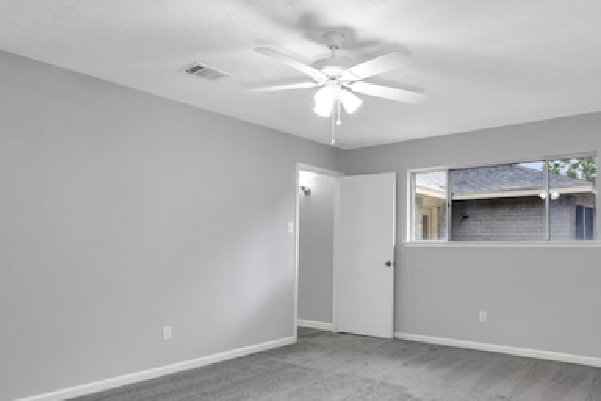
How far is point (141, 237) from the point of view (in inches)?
159

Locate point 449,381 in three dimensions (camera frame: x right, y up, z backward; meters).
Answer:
(1.28, -1.54, -3.56)

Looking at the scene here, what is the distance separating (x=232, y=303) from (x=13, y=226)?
6.49ft

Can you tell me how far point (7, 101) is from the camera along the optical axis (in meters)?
3.45

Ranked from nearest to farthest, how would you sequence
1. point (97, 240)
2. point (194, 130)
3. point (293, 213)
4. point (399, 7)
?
point (399, 7) < point (97, 240) < point (194, 130) < point (293, 213)

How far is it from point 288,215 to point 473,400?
292 centimetres

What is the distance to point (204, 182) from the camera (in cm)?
453

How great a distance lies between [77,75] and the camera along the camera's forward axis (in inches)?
150

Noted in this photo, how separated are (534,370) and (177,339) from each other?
3.30 meters

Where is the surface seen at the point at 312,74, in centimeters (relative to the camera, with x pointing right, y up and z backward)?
(10, 81, -302)

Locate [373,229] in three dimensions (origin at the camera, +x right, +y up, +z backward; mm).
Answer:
(945, -378, -5633)

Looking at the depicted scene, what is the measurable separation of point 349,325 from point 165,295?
2.57m

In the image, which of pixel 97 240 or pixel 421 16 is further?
pixel 97 240

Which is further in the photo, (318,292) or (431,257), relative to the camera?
(318,292)

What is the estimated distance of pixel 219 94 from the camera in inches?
164

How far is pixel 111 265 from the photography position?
3835mm

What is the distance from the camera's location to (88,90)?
3.85 m

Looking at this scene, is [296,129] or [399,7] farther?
[296,129]

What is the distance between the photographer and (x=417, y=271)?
524 centimetres

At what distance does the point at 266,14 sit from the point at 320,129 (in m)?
2.52

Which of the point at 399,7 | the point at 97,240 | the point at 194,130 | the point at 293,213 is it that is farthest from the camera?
the point at 293,213

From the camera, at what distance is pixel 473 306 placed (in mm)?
4704

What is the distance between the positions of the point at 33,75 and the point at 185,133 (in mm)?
1224
